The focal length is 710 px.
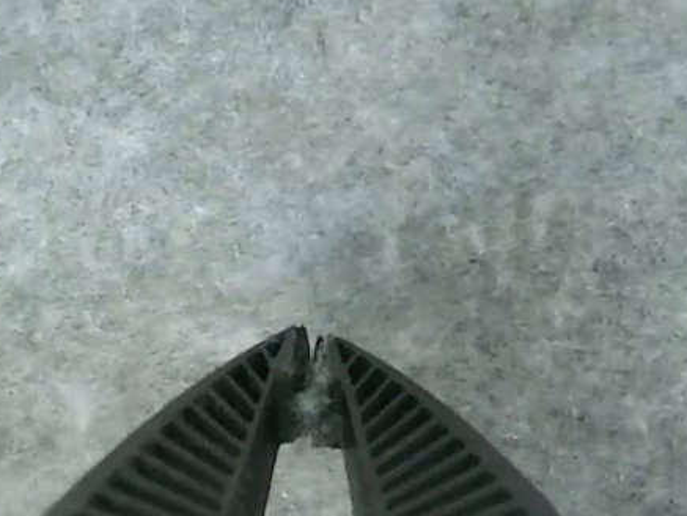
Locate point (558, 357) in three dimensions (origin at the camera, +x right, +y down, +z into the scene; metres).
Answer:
(0.048, 0.022, 0.156)

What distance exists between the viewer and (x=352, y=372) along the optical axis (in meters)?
0.12

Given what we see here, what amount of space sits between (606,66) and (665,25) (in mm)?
18

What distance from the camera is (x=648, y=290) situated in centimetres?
15.7

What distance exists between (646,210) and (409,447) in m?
0.09

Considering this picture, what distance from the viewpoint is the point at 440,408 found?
10.8 cm

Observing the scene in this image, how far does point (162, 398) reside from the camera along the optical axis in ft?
0.53

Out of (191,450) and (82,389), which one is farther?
(82,389)

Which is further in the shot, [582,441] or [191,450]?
[582,441]

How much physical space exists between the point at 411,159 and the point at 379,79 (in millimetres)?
21

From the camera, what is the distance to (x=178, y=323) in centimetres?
16.3

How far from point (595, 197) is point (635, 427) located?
0.05 m

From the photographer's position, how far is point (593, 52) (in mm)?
166

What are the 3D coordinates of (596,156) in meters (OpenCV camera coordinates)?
(0.059, -0.024, 0.162)

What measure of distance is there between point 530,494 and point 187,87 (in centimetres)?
12.5

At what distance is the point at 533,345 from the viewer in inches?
6.18

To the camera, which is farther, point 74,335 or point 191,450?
point 74,335

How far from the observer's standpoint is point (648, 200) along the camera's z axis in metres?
0.16

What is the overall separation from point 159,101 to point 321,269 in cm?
5.7

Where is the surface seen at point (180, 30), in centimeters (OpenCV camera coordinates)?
(-4.0, -5.6, 17.5)

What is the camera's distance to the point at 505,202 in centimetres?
16.2
